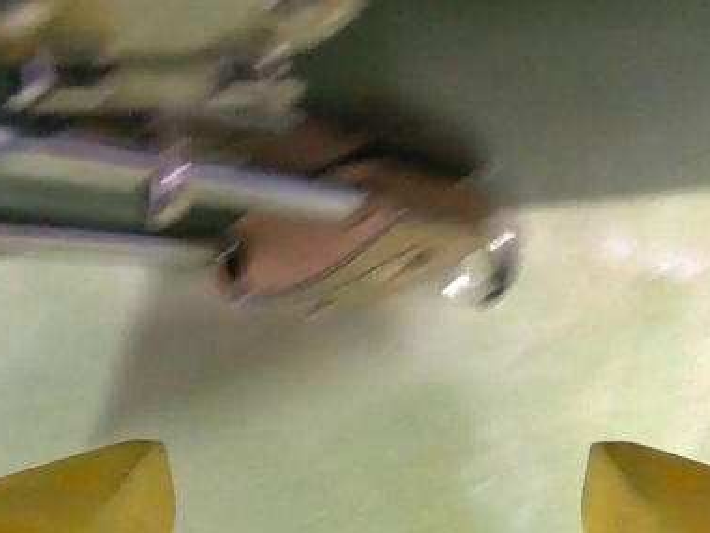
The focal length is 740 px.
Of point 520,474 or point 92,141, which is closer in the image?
point 92,141

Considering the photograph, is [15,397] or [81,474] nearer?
[81,474]

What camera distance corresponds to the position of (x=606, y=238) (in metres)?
0.136

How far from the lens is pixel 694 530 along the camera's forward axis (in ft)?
0.230

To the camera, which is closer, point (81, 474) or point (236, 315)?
point (81, 474)

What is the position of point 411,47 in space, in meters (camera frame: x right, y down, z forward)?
(0.005, -0.021, 0.068)

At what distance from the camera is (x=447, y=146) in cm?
9.3

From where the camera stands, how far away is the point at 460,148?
0.095 meters

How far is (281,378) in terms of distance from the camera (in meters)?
0.116

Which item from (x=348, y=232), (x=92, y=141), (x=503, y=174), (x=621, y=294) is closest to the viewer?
(x=92, y=141)

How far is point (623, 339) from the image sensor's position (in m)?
0.133

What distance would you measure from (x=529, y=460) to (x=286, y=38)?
3.49 inches

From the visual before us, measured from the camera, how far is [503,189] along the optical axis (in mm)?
117

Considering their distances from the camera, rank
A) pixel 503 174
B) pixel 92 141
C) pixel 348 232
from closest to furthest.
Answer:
pixel 92 141 < pixel 348 232 < pixel 503 174

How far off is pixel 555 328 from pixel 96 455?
79mm

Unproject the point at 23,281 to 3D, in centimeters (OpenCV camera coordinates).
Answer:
(-4.9, 0.2, 10.9)

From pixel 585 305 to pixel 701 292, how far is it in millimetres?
26

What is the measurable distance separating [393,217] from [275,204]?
16 millimetres

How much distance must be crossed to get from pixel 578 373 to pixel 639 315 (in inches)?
0.68

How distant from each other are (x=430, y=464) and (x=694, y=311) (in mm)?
60

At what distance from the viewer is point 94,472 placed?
3.26 inches

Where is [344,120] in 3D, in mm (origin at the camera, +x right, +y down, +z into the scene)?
(-1, -16, 80)

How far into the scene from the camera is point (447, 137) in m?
0.090
